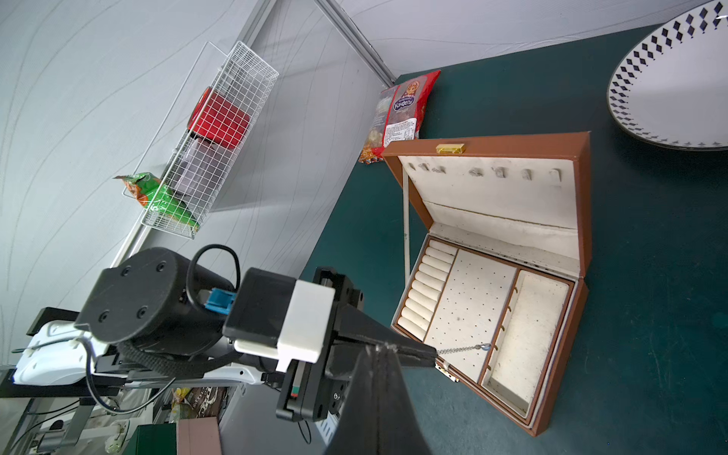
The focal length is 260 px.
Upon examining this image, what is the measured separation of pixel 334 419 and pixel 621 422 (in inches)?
17.57

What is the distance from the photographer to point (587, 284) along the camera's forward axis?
0.339 meters

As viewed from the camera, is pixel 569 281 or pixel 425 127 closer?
pixel 569 281

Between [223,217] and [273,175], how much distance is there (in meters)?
0.169

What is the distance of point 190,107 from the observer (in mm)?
567

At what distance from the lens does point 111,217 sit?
20.73 inches

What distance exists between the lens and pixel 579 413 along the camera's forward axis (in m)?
0.297

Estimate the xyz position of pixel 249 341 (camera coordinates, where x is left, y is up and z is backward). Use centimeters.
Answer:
(6.2, -5.6, -12.7)

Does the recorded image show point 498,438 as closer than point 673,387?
No

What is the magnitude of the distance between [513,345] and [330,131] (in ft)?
2.304

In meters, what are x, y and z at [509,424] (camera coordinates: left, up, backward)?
(-0.178, -0.249, -0.334)

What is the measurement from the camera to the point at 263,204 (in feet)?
2.394

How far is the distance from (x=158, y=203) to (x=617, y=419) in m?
0.743

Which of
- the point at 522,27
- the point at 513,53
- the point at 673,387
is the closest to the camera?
the point at 673,387

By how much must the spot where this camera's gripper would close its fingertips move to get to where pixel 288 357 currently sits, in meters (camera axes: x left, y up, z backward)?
(0.043, -0.014, -0.034)

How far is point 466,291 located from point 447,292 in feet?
0.096

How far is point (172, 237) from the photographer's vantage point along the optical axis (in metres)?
0.612

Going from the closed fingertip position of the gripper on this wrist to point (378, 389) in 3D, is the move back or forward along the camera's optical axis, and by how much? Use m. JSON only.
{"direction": "back", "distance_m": 0.023}

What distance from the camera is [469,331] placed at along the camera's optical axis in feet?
1.159

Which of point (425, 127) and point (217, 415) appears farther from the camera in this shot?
point (217, 415)

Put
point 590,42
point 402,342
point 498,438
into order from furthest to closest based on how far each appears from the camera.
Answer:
point 590,42 → point 498,438 → point 402,342

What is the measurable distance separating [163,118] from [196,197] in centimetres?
18.7

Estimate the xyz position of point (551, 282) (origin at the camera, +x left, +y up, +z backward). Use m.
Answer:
(-0.224, -0.072, -0.320)

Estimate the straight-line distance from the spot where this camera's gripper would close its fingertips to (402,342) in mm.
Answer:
99

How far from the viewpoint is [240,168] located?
68.0cm

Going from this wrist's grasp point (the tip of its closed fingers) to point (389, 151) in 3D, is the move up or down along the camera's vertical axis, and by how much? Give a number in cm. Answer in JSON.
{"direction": "up", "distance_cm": 14.1}

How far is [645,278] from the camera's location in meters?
0.305
